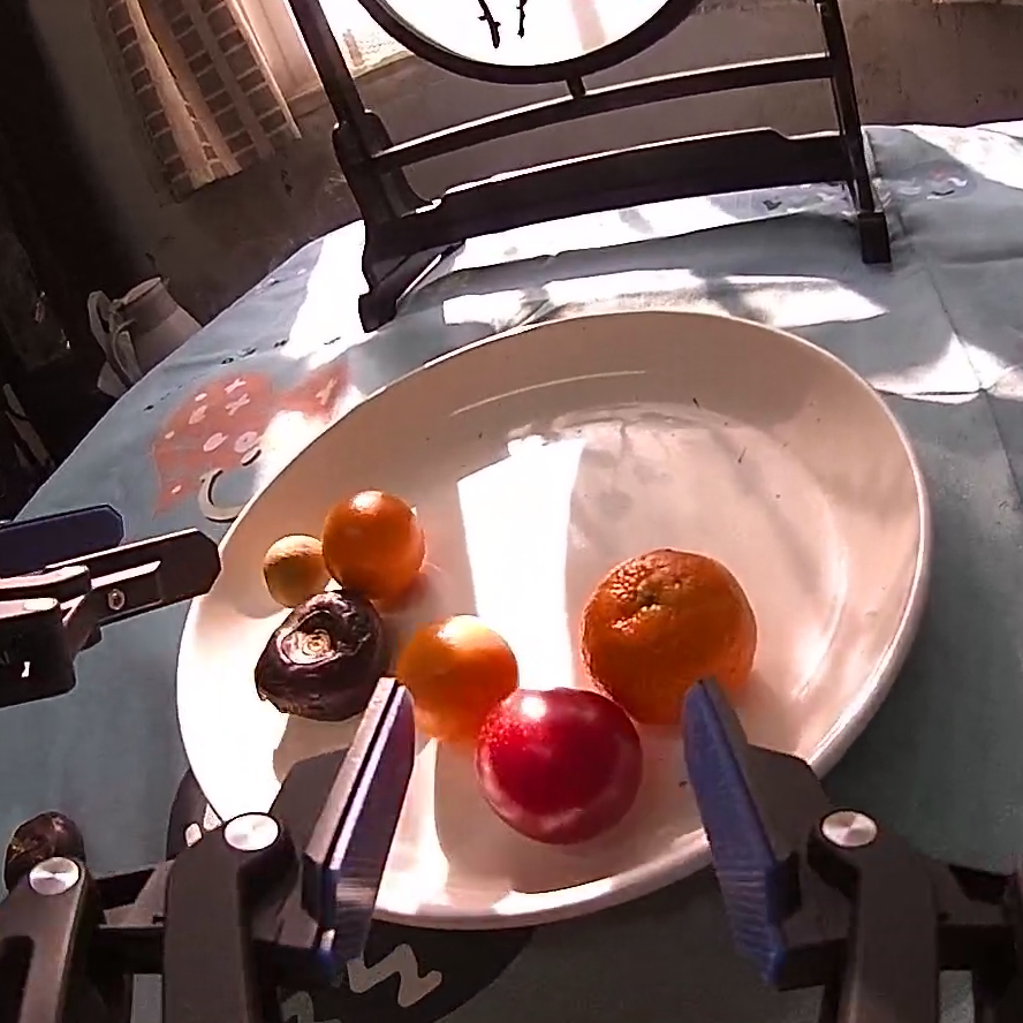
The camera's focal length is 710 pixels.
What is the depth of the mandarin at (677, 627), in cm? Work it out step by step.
Real span: about 4.4 cm
Endpoints: (590, 675), (744, 591)
Apparent span = sqrt((744 - 590)^2 + (675 - 591)^2) = 175 px
Depth = focal length * real span / apparent span = 710 * 4.4 / 175 = 17.9 cm
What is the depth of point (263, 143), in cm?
104.3
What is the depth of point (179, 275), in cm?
138.4
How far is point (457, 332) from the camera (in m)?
0.410
